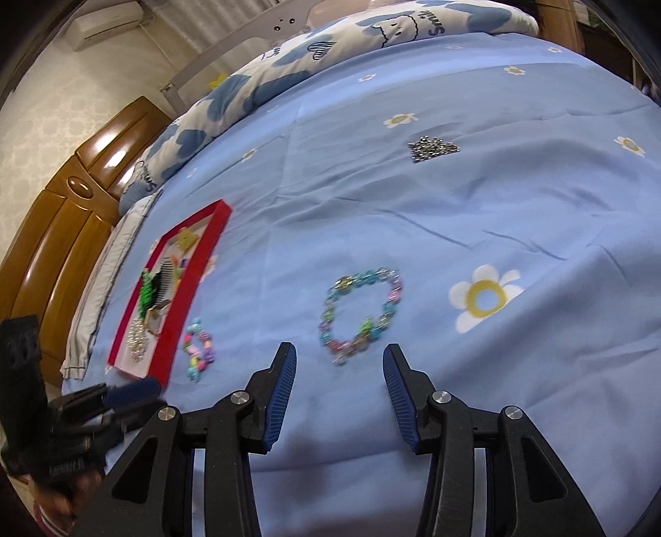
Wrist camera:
### Compute the depth of the spot at column 144, row 303 in camera coordinates.
1) 120.2 cm 2) 31.8 cm 3) 61.8 cm
2)

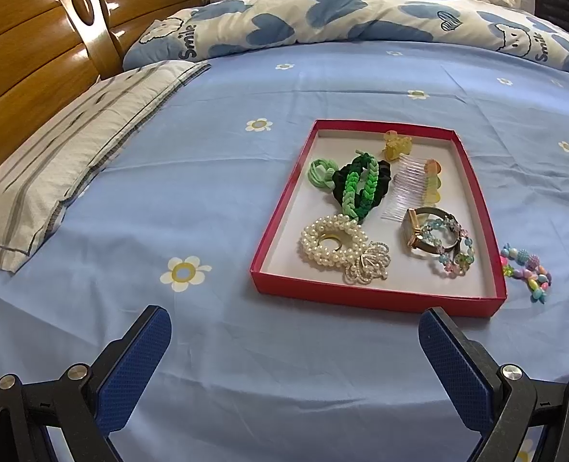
### Compute the depth of the spot at column 129, row 269 in camera coordinates.
1) 28.5 cm 2) 14.6 cm
1)

